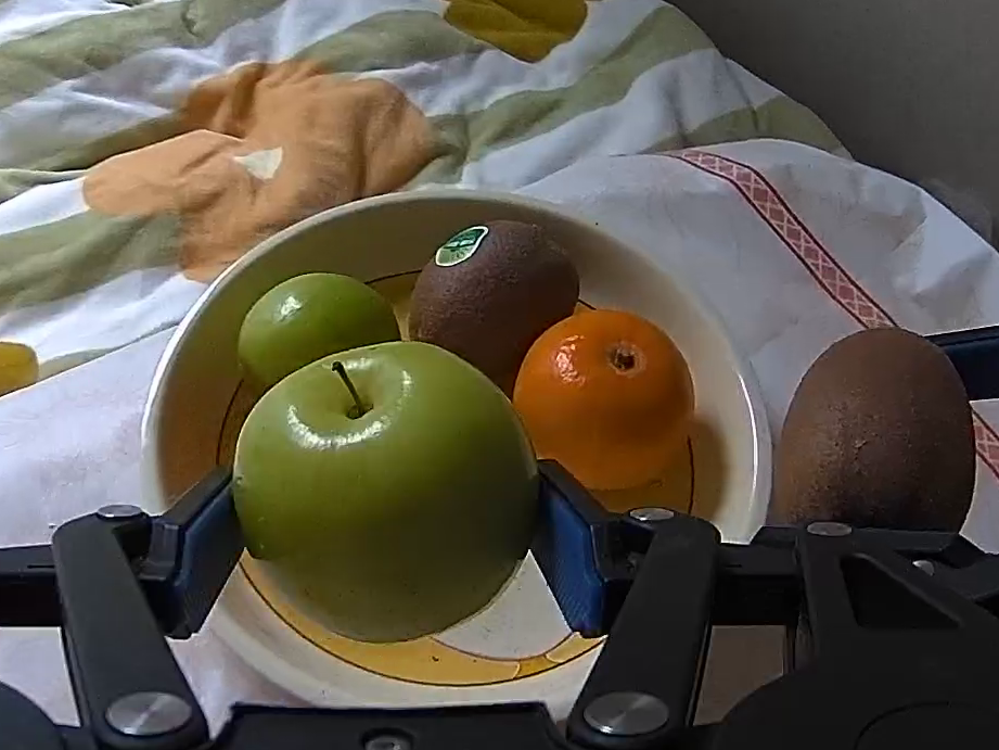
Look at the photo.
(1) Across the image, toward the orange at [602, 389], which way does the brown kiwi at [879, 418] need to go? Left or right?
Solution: left
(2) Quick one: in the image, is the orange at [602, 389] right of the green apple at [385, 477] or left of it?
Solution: right
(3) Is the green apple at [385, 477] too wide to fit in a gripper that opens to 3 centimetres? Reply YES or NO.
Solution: YES
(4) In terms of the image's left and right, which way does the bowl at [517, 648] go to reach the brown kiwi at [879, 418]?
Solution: right
